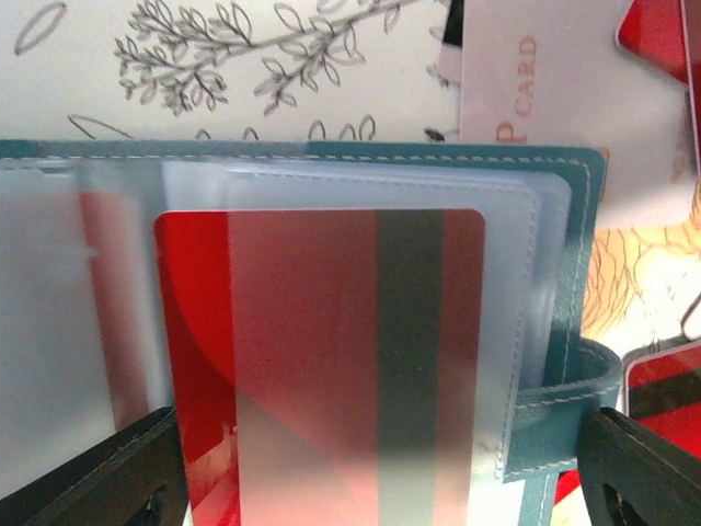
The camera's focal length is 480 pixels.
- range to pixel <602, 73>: 8.8 cm.
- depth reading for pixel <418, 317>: 8.3 cm.
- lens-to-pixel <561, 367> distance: 9.3 cm.
